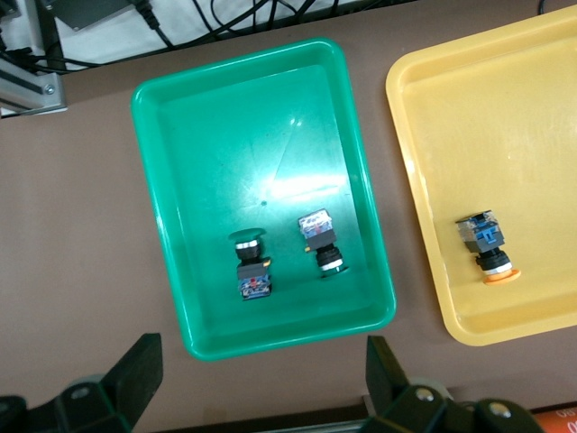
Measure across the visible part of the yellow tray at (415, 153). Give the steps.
Physical size ≈ 33.3 cm
Edges: (477, 33), (551, 330)
Size in the image = √((551 − 477)² + (330 − 33)²) = 306 px
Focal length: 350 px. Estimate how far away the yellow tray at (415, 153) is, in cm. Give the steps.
Distance from the camera = focal length × physical size ÷ size in the image = 350 × 33.3 ÷ 306 = 38.1 cm
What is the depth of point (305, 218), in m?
0.394
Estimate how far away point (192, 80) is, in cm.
40.4
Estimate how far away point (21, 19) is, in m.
0.411
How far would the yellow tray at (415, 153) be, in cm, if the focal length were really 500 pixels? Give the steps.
Distance from the camera = focal length × physical size ÷ size in the image = 500 × 33.3 ÷ 306 = 54.4 cm
